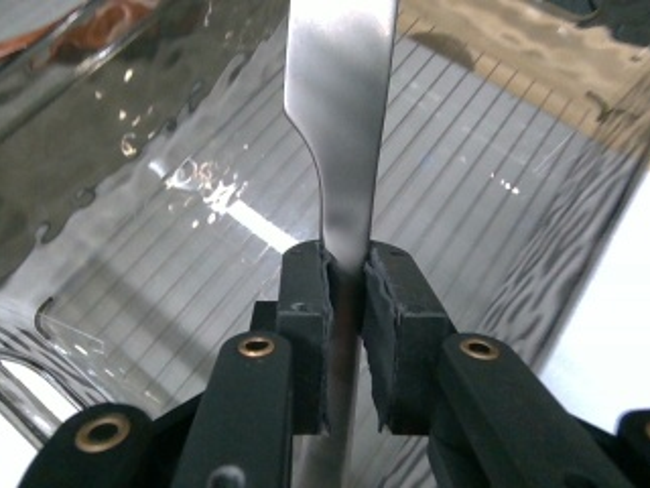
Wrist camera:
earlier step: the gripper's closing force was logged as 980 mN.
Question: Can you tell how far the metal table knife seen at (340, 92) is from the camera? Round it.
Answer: roughly 8 cm

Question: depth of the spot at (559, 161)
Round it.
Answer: roughly 22 cm

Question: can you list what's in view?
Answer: i can see a metal knife, a black gripper, a clear ridged tray and a white surface at the side.

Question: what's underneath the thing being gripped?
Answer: a clear, shiny plastic-looking tray with a ridged bottom is underneath it.

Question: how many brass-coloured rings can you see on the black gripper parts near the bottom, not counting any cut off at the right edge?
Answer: there are three brass-coloured rings.

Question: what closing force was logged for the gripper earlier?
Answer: the closing force was logged as 980 mN.

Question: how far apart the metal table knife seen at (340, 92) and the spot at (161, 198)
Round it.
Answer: roughly 14 cm

